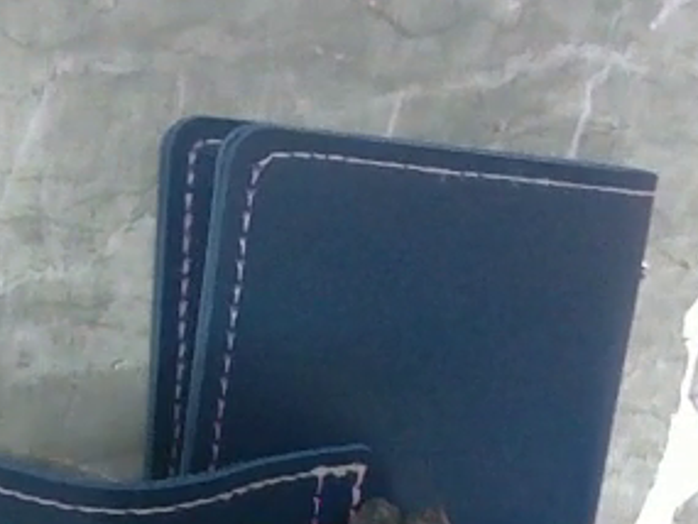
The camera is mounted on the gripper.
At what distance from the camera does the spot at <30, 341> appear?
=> 149 millimetres
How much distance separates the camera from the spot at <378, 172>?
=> 148 millimetres
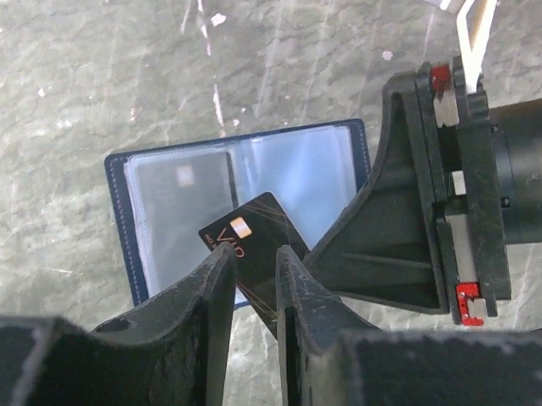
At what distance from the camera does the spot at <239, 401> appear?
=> 260 millimetres
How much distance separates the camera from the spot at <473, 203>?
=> 141 millimetres
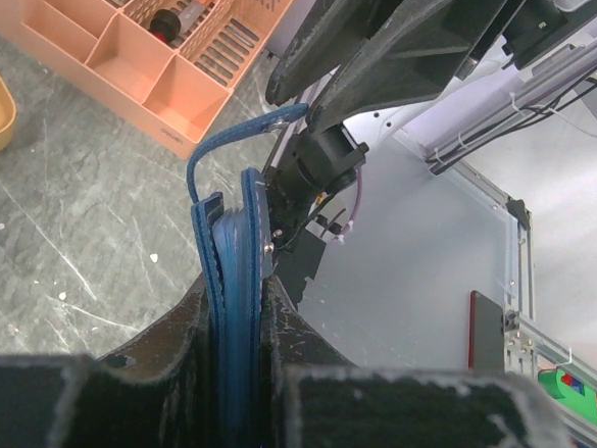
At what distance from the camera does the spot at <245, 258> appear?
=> 102 millimetres
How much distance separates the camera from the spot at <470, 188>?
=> 933 millimetres
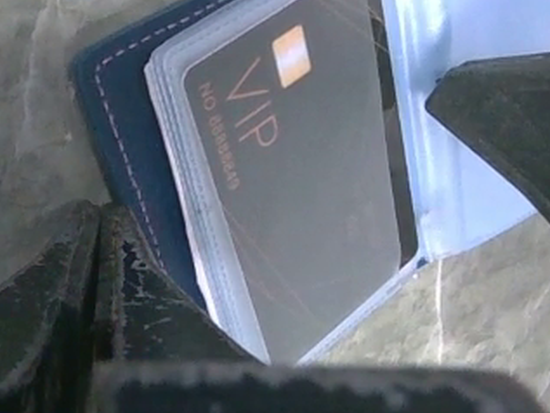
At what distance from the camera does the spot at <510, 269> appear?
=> 260 millimetres
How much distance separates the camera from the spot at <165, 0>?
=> 142 millimetres
